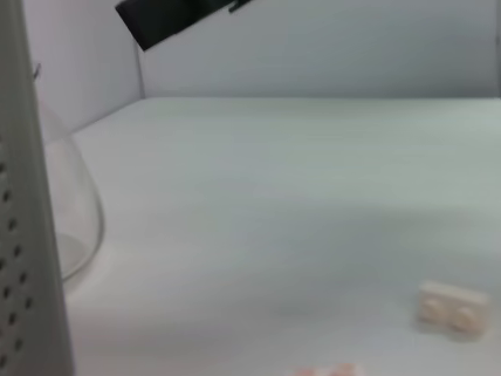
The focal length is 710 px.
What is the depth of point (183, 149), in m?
0.620
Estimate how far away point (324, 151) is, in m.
0.584
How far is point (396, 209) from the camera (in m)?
0.460
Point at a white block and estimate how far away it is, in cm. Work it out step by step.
Pixel: (459, 308)
Endpoints: (419, 300), (487, 317)
Span in pixels = √((487 − 419)² + (317 − 300)²) = 70 px
Physical span ≈ 3.3 cm
Distance from the camera = focal length × physical span ÷ span in pixels = 710 × 3.3 ÷ 70 = 33.5 cm
